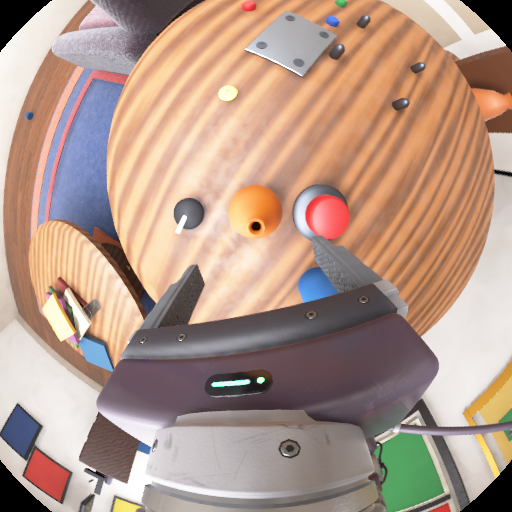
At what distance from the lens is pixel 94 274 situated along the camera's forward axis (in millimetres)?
687

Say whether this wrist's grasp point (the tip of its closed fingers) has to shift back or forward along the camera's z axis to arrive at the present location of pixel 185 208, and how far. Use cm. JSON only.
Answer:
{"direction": "forward", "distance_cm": 12.7}

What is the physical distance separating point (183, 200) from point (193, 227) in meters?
0.05

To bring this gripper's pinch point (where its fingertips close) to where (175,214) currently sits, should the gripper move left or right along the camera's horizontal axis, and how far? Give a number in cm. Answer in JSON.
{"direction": "left", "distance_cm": 13.9}

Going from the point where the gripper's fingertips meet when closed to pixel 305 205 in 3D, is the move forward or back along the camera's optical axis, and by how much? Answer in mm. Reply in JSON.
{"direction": "forward", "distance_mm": 127}

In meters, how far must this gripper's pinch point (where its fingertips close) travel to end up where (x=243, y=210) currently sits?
0.10

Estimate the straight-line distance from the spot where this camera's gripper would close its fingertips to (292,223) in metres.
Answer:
0.18

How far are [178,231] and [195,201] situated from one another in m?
0.06

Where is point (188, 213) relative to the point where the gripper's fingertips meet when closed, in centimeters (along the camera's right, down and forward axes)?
(-11.4, -7.7, 12.9)

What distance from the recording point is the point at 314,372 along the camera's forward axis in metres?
0.04

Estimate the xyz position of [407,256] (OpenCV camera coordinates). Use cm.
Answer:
(35.7, 0.1, 37.0)

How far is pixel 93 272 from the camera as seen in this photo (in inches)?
26.90

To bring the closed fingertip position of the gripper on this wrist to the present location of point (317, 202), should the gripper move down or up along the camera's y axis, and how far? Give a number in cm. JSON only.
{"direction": "up", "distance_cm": 8.6}

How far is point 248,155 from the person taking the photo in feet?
0.98

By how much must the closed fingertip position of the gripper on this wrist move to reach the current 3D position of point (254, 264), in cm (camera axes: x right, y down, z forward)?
(-0.3, 1.0, 18.5)

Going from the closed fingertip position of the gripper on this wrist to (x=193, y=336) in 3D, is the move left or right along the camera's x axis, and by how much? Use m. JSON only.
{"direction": "left", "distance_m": 0.024}

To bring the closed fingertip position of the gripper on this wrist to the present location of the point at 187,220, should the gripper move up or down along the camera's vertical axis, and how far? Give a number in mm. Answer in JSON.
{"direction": "up", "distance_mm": 66}

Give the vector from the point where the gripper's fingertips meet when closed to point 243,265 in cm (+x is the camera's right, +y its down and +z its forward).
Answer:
(-2.3, 1.2, 18.5)

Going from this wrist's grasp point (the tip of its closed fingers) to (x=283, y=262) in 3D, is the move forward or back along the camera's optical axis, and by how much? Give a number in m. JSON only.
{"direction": "forward", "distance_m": 0.184}

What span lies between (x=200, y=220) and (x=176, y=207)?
0.05 meters
